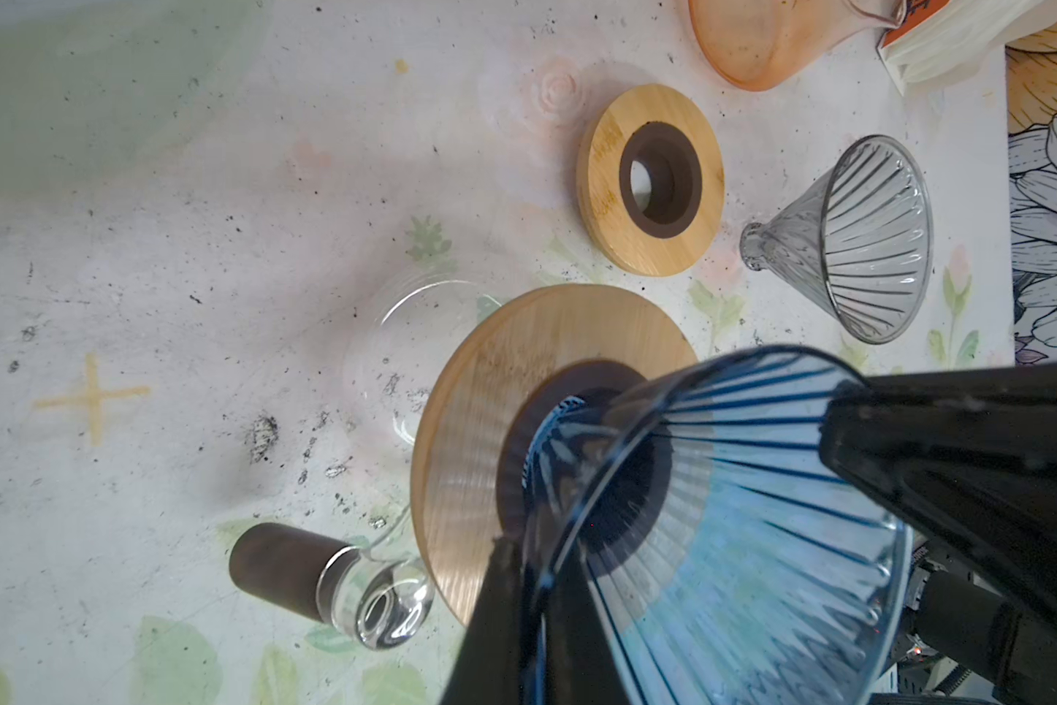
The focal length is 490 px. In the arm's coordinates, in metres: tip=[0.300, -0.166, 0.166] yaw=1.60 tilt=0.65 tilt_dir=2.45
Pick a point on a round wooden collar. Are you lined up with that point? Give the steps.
Round wooden collar: at (526, 353)
Going straight down, the gripper lands at: (470, 499)
Error right in the picture ≈ 0.015 m
Error up in the picture ≈ 0.034 m
Picture right, in the arm's axes = (cos(yaw), sin(yaw)) = (cos(1.60), sin(1.60)) = (-0.029, 1.000)
Picture up, in the arm's axes = (-sin(yaw), cos(yaw)) = (-1.000, -0.029)
Move = error right * picture right + error up * picture up = 0.015 * (-0.029, 1.000) + 0.034 * (-1.000, -0.029) = (-0.034, 0.014) m
Target = tip + move = (0.300, -0.166) + (-0.034, 0.014) = (0.266, -0.152) m
Length of the move = sqrt((-0.034)^2 + 0.014^2) = 0.037 m
Lined up (within 0.02 m)? 0.037 >= 0.02, so no
